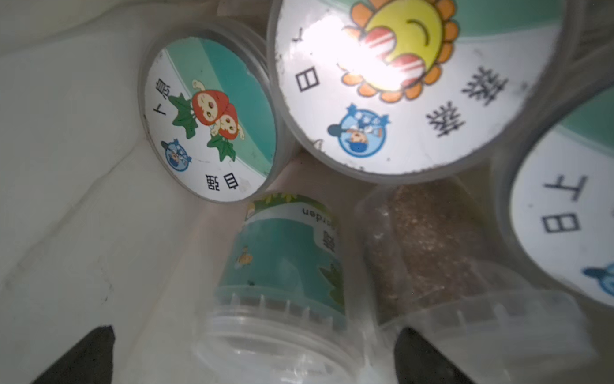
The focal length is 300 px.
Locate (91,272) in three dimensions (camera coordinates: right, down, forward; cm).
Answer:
(-9.2, 3.2, 11.4)

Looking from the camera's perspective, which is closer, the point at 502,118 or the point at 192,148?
the point at 502,118

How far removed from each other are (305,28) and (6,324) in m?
0.14

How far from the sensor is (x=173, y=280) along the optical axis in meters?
0.15

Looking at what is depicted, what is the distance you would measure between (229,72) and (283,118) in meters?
0.03

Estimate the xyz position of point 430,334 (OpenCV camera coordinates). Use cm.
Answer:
(3.7, 4.1, 10.2)

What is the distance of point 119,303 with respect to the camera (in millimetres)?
125

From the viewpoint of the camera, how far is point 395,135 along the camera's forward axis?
0.10 meters

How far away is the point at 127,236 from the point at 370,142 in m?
0.12

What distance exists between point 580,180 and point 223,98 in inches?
4.71

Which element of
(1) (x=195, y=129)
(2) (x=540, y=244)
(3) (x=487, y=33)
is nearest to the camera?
(3) (x=487, y=33)

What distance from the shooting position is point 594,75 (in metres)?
0.09

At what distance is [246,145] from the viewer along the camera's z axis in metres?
0.13

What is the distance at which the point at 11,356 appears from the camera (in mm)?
88

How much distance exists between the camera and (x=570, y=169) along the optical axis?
9.6cm

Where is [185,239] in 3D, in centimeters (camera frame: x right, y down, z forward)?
(-7.1, 2.5, 16.3)

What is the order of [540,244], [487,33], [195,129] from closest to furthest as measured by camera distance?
[487,33], [540,244], [195,129]

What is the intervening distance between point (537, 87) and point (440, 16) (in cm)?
3.0

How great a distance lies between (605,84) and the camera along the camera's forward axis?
0.281 feet

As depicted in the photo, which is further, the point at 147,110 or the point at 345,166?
the point at 147,110

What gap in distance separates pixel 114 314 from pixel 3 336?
0.04 m

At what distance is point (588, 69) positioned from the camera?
8.8cm

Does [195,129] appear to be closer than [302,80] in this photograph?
No
